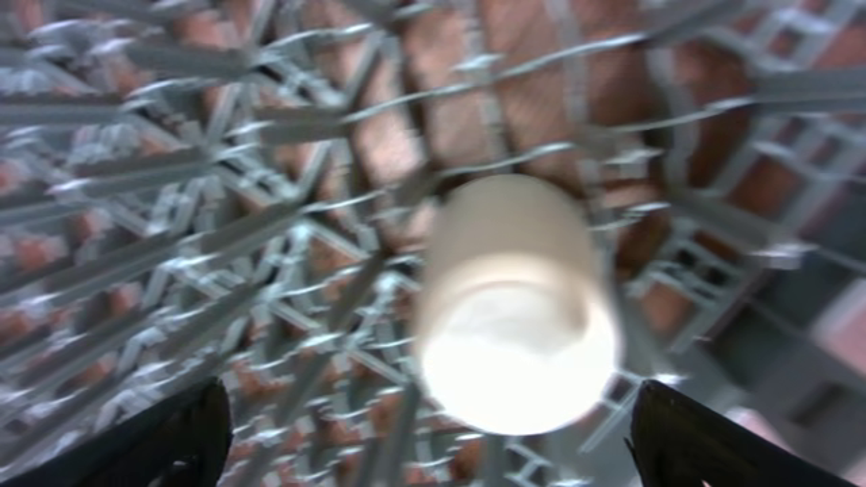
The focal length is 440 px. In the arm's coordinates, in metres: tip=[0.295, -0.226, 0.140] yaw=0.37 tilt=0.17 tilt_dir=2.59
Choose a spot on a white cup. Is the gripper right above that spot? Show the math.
White cup: pixel (514, 305)
Going straight down, the gripper lands at: (446, 304)
Error right in the picture ≈ 0.022 m
Error up in the picture ≈ 0.002 m
Picture right, in the arm's axes = (cos(yaw), sin(yaw)) = (cos(0.37), sin(0.37)) = (0.932, 0.362)
Picture up, in the arm's axes = (-sin(yaw), cos(yaw)) = (-0.362, 0.932)
Move = error right · picture right + error up · picture up = 0.022 · (0.932, 0.362) + 0.002 · (-0.362, 0.932) = (0.020, 0.010) m
New position = tip + move = (0.295, -0.226) + (0.020, 0.010) = (0.315, -0.216) m
Length of the move = √(0.020² + 0.010²) = 0.022 m
Lined up (within 0.02 m)? 0.022 ≥ 0.02, so no
